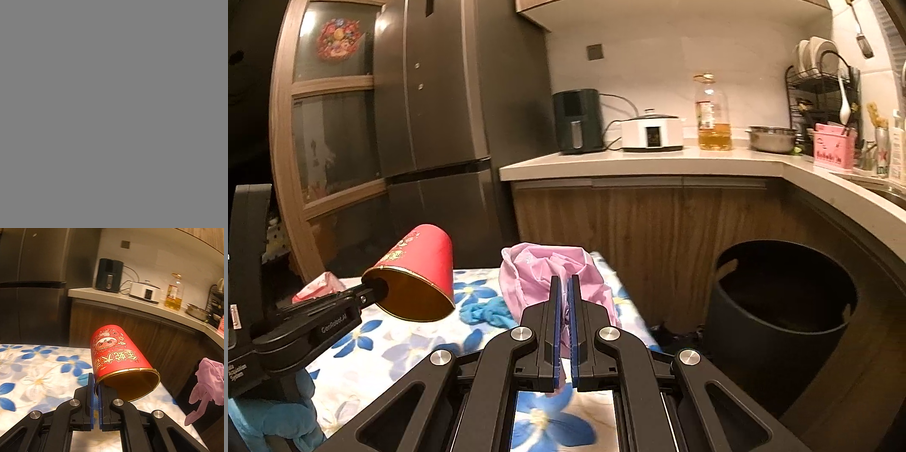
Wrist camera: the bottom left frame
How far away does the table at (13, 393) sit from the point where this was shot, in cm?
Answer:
19.2cm.
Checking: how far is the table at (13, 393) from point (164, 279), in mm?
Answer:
1430mm.
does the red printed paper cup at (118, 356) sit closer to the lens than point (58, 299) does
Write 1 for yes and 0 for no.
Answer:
1
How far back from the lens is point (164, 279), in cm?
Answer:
115.8cm.
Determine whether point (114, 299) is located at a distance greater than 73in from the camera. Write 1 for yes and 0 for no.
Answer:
0
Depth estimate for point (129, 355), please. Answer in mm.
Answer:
119mm.
